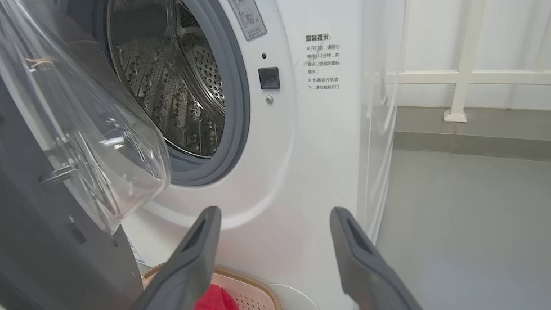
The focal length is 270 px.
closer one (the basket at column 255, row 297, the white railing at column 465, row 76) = The basket
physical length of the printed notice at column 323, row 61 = 5 centimeters
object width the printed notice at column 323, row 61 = 3 centimeters
